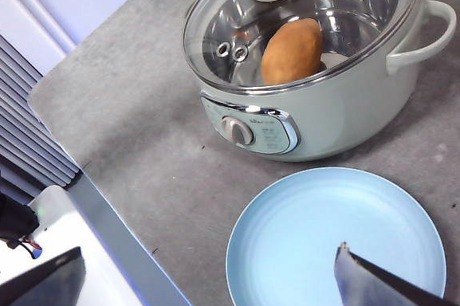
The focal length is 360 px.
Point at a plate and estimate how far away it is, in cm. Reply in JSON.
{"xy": [288, 232], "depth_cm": 39.1}
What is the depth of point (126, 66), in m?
0.679
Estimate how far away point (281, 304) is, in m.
0.358
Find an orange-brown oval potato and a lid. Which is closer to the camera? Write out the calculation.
Orange-brown oval potato: pixel (290, 58), depth ≈ 38.2 cm
Lid: pixel (229, 32), depth ≈ 44.3 cm
Compare the depths: 38.2 < 44.3
Answer: orange-brown oval potato
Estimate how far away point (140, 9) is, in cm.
76.3
